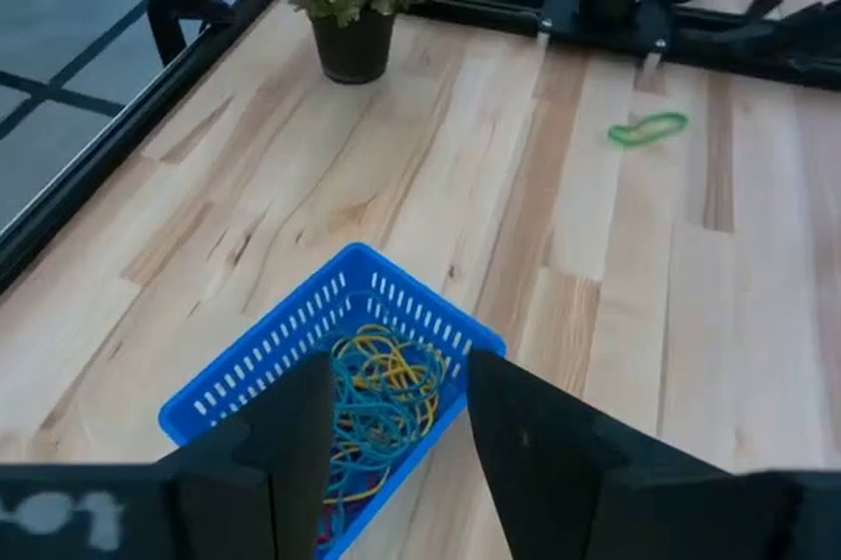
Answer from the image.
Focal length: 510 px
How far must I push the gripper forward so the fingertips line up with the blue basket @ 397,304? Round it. Approx. 19 cm.
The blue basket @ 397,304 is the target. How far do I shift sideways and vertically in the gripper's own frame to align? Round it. 1 cm right and 6 cm down.
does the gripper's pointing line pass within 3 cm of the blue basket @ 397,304 No.
